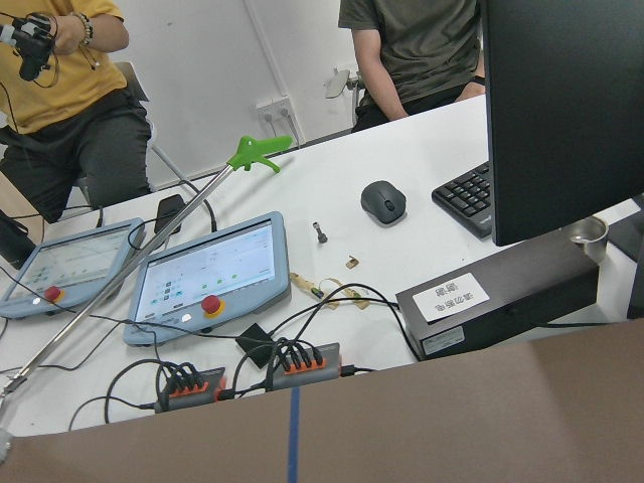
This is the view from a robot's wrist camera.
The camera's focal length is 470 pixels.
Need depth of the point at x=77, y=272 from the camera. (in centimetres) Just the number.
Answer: 96.7
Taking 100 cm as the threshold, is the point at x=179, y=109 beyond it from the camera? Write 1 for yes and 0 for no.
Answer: 1
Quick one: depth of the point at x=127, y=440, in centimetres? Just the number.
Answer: 52.5
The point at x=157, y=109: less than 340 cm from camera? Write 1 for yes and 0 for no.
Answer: 1
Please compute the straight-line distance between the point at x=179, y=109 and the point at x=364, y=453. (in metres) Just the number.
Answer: 2.208
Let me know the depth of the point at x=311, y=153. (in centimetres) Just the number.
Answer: 105.9
